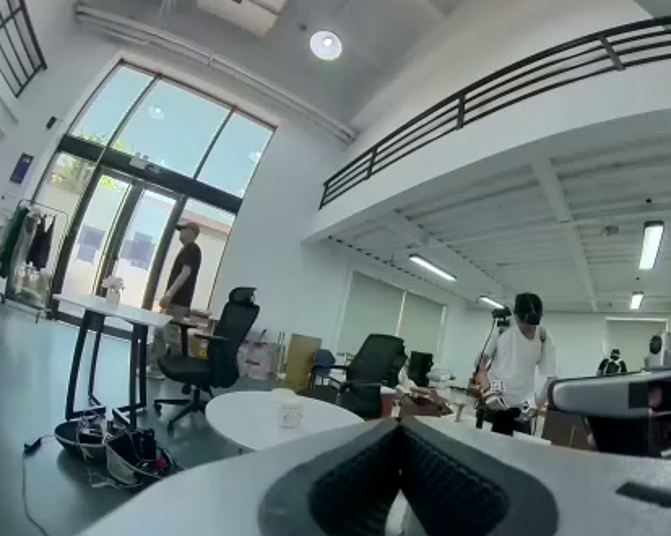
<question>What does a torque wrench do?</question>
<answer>It tightens a bolt or nut to a set torque.</answer>
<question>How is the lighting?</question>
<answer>Bright, with daylight and ceiling lights.</answer>
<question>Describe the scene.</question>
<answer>This is a bright, high-ceilinged indoor space with white walls, tables, black office chairs and an upper level with a black railing. A person in a dark top and cap stands near tall glass doors, and another in a white top stands on the right. Bags and cables lie on the floor at the left, and dark textured gripper parts show at the bottom.</answer>
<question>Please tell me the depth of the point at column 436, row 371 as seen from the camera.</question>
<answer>Around 5.40 m</answer>
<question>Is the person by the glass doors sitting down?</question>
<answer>No, that person is standing.</answer>
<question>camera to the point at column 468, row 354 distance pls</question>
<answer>Around 5.12 m</answer>
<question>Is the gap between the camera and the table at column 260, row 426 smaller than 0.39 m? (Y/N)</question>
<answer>N</answer>
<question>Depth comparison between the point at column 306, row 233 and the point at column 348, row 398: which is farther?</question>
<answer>The point at column 306, row 233</answer>
